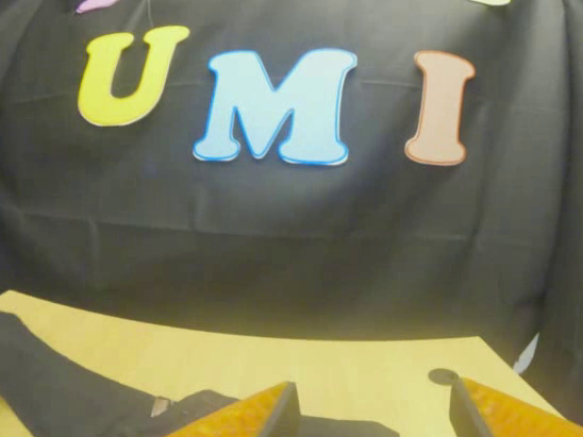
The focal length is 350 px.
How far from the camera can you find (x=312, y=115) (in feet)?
2.351

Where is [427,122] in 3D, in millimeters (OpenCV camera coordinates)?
(293, -249, 691)

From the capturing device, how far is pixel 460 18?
2.169 feet

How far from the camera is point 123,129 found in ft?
2.564

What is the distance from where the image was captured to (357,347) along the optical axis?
0.602 metres

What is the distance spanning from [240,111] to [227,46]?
0.703 feet

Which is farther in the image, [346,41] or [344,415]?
[346,41]

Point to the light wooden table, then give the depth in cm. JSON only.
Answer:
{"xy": [353, 364], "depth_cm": 54.0}

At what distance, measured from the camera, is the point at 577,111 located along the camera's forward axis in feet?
1.890

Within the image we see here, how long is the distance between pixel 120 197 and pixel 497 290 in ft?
3.199

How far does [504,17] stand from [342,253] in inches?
33.47

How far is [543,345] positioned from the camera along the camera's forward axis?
617mm

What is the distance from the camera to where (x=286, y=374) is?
509 mm

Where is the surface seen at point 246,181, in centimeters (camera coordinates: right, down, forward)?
(-10.2, -9.3, 74.9)

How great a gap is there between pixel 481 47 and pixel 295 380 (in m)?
0.933

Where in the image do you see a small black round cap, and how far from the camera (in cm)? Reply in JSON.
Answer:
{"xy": [443, 376], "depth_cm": 47.4}

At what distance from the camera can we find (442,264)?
0.722 metres

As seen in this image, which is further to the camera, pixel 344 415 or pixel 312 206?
pixel 312 206
